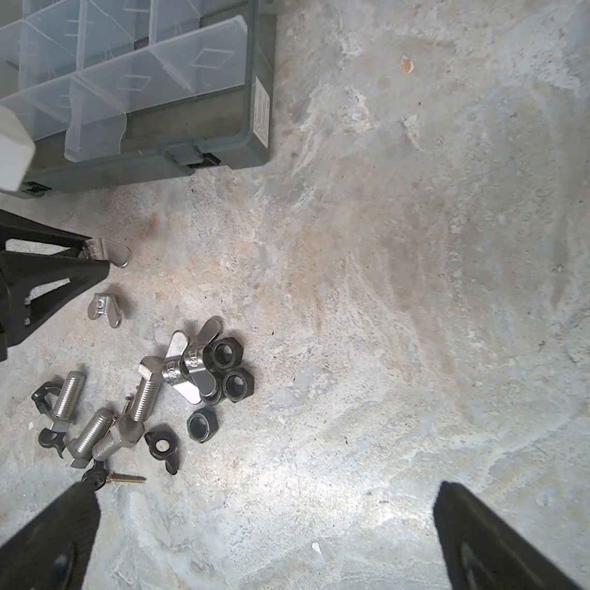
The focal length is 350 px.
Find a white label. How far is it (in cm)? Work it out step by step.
Position in the image: (262, 101)
Edge pixels: (260, 139), (262, 84)
Size in the image = sqrt((262 - 260)^2 + (139 - 84)^2) = 55 px
Real size ≈ 3.5 cm
Distance from the camera = focal length * real size / size in the image = 350 * 3.5 / 55 = 22.3 cm
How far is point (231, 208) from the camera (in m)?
0.273
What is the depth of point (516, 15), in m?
0.201
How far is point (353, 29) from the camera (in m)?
0.240
